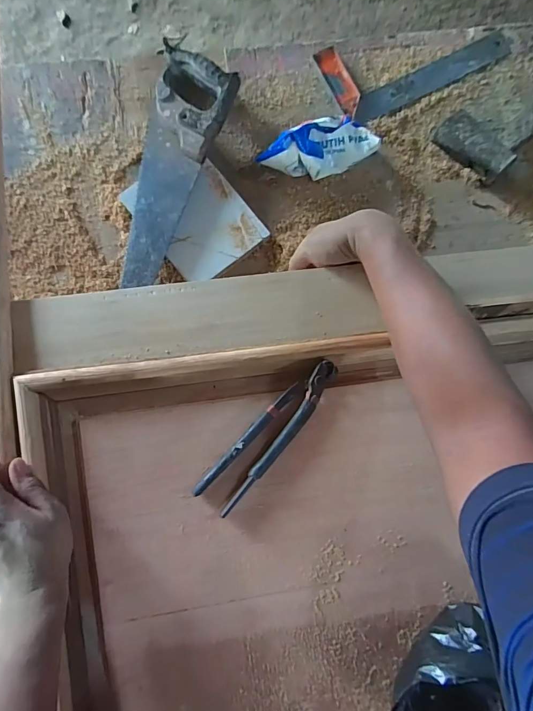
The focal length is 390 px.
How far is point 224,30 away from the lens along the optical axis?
1639mm

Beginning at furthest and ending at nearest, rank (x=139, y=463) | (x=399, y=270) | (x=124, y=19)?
1. (x=124, y=19)
2. (x=139, y=463)
3. (x=399, y=270)

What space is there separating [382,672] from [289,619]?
0.13m

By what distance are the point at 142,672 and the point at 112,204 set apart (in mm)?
596

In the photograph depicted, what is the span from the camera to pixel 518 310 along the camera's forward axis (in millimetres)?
479

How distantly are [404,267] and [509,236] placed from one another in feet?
1.10

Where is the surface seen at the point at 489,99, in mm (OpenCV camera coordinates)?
(355, -402, 651)

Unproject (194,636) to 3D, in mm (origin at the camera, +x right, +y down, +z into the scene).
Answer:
(-84, 329, 423)

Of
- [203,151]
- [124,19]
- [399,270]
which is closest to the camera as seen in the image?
[399,270]

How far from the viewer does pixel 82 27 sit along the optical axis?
63.56 inches

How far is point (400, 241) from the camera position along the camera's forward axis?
1.386 ft

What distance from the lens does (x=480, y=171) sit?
611 millimetres

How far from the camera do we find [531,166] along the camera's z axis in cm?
63.8

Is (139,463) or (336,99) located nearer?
(139,463)

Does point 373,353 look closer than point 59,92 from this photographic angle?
Yes

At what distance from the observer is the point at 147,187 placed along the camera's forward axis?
554 millimetres

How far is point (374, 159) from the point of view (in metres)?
0.62

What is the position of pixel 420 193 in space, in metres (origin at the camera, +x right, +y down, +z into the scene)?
(0.235, -0.244, 0.615)

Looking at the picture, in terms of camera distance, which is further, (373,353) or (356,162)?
(356,162)

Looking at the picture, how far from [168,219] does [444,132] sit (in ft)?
1.46

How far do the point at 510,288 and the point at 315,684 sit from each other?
0.55 metres

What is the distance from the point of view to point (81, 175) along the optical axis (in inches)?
22.83

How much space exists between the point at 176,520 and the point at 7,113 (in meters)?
0.61
